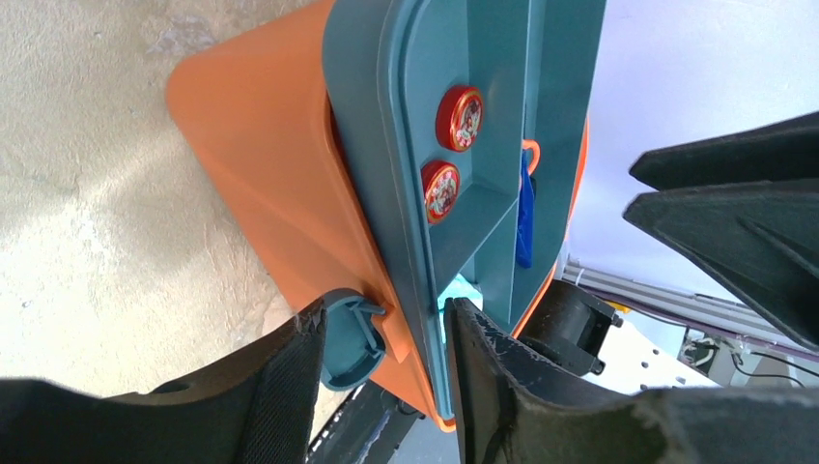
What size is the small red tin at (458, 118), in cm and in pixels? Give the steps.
True size: about 2.4 cm
Edge pixels: (452, 149), (466, 86)
Apparent size = sqrt((466 - 452)^2 + (149 - 86)^2) = 65 px
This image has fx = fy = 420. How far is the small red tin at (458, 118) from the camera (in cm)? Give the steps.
Depth = focal length * true size / apparent size = 420 * 2.4 / 65 = 15.5 cm
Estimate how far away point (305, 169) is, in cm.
13.2
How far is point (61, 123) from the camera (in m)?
0.17
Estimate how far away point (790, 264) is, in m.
0.14
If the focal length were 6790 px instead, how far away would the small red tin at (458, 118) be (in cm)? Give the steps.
Depth = focal length * true size / apparent size = 6790 * 2.4 / 65 = 250.7 cm
